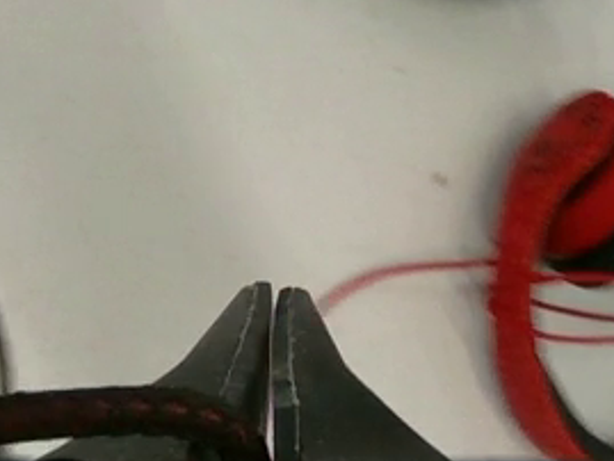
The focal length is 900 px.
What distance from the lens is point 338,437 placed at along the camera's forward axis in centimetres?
8.5

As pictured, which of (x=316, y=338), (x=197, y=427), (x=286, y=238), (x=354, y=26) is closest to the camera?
(x=197, y=427)

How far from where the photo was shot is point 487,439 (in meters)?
0.415

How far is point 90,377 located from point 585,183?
219 mm

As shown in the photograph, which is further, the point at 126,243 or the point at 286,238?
the point at 286,238

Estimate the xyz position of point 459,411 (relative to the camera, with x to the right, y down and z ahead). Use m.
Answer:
(0.070, 0.083, 0.410)

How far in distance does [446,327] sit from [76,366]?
17.0 cm

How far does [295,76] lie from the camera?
15.56 inches

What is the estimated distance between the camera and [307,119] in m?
0.395

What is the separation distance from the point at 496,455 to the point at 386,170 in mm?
142

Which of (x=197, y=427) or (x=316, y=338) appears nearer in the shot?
(x=197, y=427)

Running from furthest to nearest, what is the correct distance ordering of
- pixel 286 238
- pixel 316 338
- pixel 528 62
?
pixel 528 62
pixel 286 238
pixel 316 338

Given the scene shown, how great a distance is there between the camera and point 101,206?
1.140 ft

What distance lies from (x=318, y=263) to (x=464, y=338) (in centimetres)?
8.3

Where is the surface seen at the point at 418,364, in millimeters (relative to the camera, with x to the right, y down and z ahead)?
(50, 60, 404)

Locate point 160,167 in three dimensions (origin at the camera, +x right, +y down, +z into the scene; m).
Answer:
(-0.059, -0.025, 0.361)

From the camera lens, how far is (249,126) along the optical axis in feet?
1.251

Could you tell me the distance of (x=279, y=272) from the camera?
14.91 inches

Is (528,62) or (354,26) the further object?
(528,62)

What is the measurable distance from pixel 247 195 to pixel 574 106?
0.156 m

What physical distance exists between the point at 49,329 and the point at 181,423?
266 millimetres

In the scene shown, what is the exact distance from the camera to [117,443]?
0.275 feet

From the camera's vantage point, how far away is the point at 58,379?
33.2 cm
